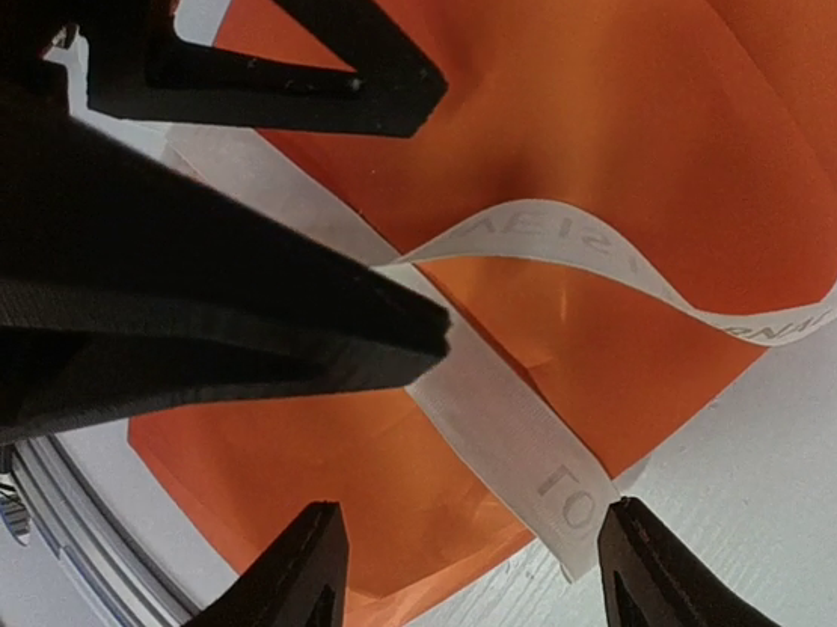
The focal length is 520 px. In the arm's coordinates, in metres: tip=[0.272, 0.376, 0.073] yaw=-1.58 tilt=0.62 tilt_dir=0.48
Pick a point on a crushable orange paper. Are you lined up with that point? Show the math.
Crushable orange paper: at (715, 77)
Going straight down, the gripper lands at: (512, 488)
Error right in the picture ≈ 0.052 m
Error up in the picture ≈ 0.099 m
Picture right, in the arm's axes = (cos(yaw), sin(yaw)) = (cos(-1.58), sin(-1.58)) = (-0.009, -1.000)
Picture up, in the arm's axes = (-sin(yaw), cos(yaw)) = (1.000, -0.009)
Move = error right × picture right + error up × picture up = 0.052 × (-0.009, -1.000) + 0.099 × (1.000, -0.009) = (0.099, -0.053) m
Target = tip + move = (0.272, 0.376) + (0.099, -0.053) = (0.371, 0.323) m
Length of the move = √(0.099² + (-0.053)²) = 0.112 m
Lined up (within 0.02 m)? 0.112 ≥ 0.02, so no
